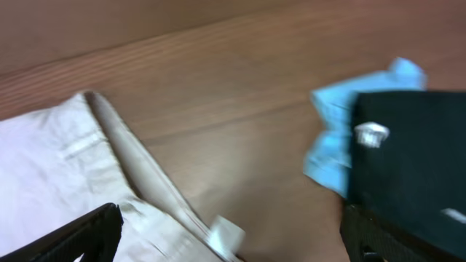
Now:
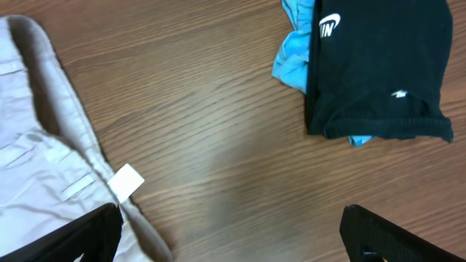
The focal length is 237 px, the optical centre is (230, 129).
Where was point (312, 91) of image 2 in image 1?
[351, 198]
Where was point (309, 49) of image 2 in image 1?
[348, 154]
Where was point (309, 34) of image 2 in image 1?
[347, 137]
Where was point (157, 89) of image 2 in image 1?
[180, 181]
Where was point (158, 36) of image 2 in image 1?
[186, 124]
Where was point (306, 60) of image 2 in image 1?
[346, 164]
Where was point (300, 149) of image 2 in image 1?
[336, 260]
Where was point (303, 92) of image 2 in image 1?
[338, 193]
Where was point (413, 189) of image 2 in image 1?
out of view
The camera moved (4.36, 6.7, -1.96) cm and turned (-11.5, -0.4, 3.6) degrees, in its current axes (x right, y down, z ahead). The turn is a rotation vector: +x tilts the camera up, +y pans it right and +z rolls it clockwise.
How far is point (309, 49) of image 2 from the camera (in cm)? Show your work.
Match in image 1: (348, 154)
Lens distortion: small
Without the rotation = (348, 154) rotated by (11.5, 0.4, -3.6) degrees = (350, 99)
Parallax in y = 99 - 49 = 50 px
Pixels from centre = 99 - 129 = -30 px
Depth = (focal length * move down - pixels from centre * move ahead) / parallax = (237 * 6.7 - (-30) * (-1.96)) / 50 = (1587.9 - 58.8) / 50 = 1529.1 / 50 = 30.6 cm
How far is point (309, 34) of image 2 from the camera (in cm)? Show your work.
Match in image 1: (347, 137)
Lens distortion: small
Without the rotation = (347, 137) rotated by (11.5, 0.4, -3.6) degrees = (350, 81)
Parallax in y = 81 - 34 = 47 px
Pixels from centre = 81 - 129 = -48 px
Depth = (focal length * move down - pixels from centre * move ahead) / parallax = (237 * 6.7 - (-48) * (-1.96)) / 47 = (1587.9 - 94.08) / 47 = 1493.82 / 47 = 31.8 cm
